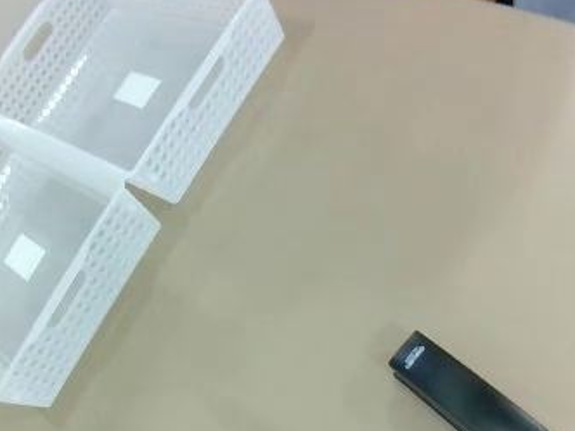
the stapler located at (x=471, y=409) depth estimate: 0.35 m.
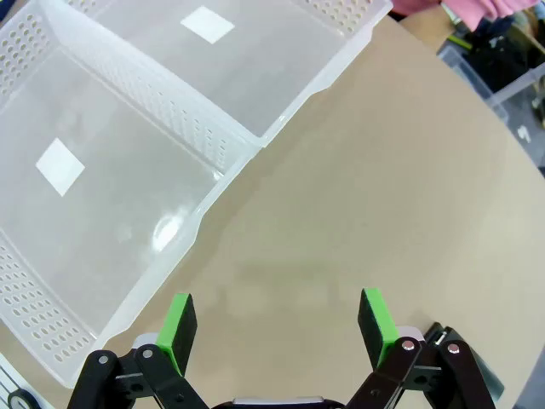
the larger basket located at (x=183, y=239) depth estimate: 0.18 m.
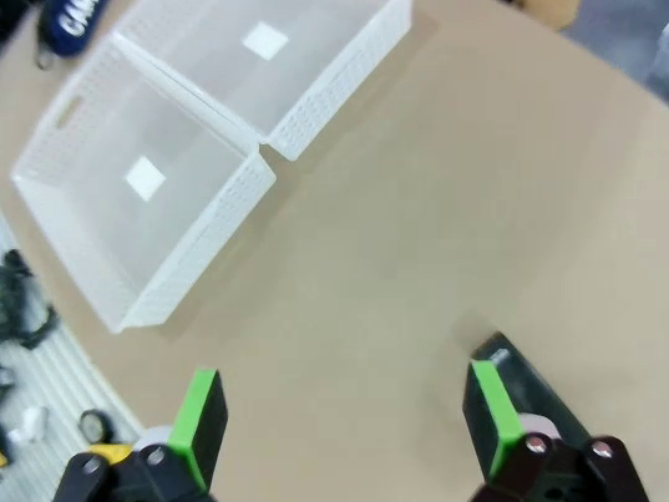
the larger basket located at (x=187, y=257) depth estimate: 0.40 m.
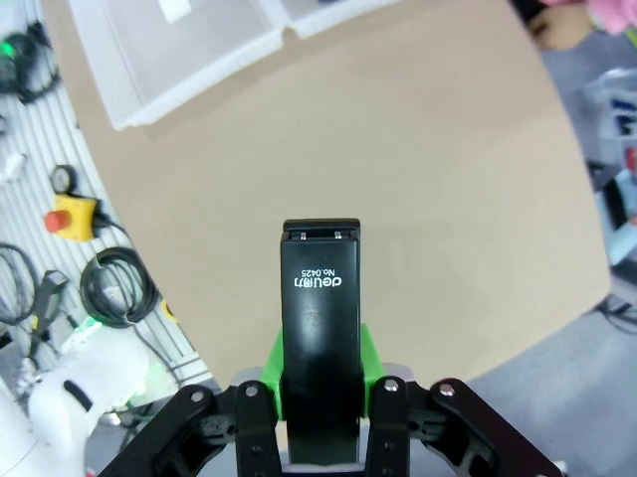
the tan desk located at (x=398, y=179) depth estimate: 0.41 m.
